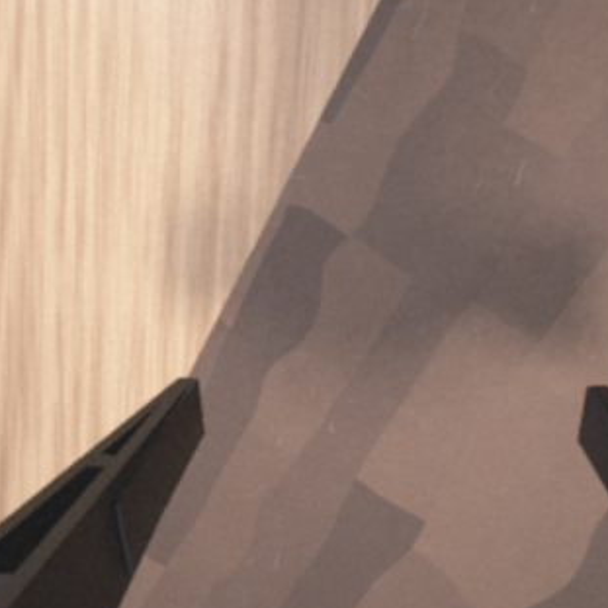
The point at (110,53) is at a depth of 202 millimeters.
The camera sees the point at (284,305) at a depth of 198 millimeters.
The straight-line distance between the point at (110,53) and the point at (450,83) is 148 millimeters.
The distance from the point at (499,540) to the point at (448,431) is 48 millimeters.
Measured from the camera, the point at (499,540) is 186 millimeters away.
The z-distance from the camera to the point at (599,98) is 137 millimeters.
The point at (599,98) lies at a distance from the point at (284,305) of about 141 millimeters.
